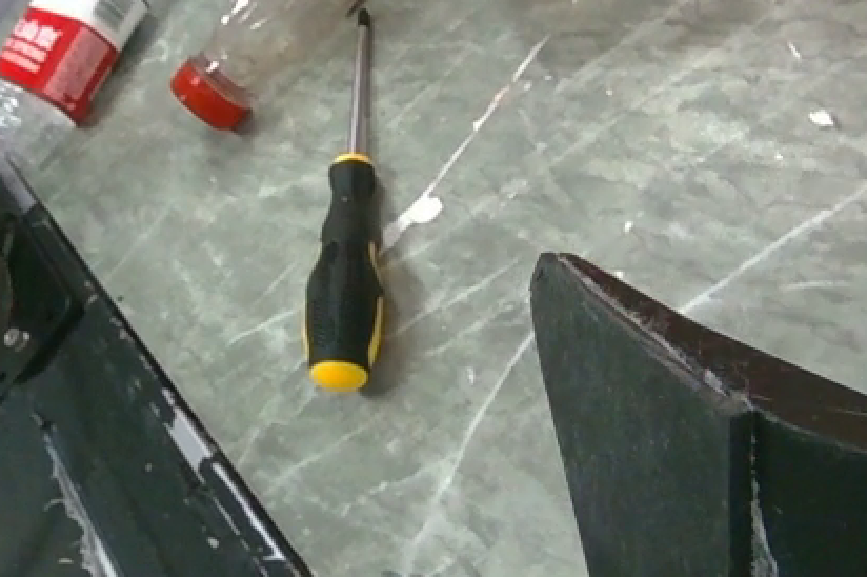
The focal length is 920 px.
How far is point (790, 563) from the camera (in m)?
0.070
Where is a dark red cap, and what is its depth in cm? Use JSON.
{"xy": [205, 91], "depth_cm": 45.3}
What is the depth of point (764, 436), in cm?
7.5
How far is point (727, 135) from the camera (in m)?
0.306
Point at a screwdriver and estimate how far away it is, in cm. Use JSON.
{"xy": [346, 302], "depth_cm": 33.5}
